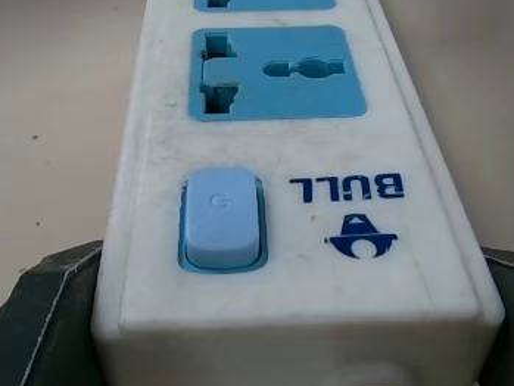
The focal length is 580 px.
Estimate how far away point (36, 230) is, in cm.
14.7
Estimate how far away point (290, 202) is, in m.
0.090
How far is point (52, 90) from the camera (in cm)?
19.2
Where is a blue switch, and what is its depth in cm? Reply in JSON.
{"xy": [223, 204], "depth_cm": 8.5}
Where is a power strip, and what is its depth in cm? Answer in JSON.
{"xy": [295, 267], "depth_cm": 8.1}
